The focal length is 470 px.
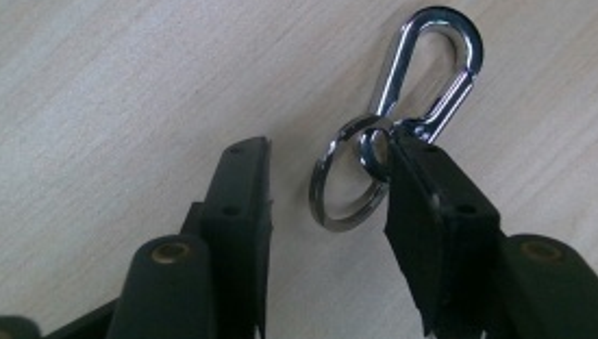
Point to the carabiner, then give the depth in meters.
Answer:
(429, 74), 0.126 meters

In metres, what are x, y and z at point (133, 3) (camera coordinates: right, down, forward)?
(-0.040, -0.040, 0.111)

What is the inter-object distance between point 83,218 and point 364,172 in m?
0.07

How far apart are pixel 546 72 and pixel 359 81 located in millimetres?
54

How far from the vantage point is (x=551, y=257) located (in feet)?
0.23

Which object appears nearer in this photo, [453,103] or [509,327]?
[509,327]

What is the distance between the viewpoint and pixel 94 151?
112 millimetres

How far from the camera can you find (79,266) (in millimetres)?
114

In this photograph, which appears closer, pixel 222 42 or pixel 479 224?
pixel 479 224

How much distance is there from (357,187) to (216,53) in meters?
0.05

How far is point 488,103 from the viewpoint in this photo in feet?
0.42

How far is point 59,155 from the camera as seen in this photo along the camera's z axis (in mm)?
111

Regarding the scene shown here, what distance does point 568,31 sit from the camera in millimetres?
132

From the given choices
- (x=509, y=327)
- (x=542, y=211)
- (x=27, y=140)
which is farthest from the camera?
(x=542, y=211)

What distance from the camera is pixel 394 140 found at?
0.10 metres

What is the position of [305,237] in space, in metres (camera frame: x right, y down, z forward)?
(0.002, 0.018, 0.124)

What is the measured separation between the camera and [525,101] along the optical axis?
13.1cm

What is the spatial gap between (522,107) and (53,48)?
123 millimetres
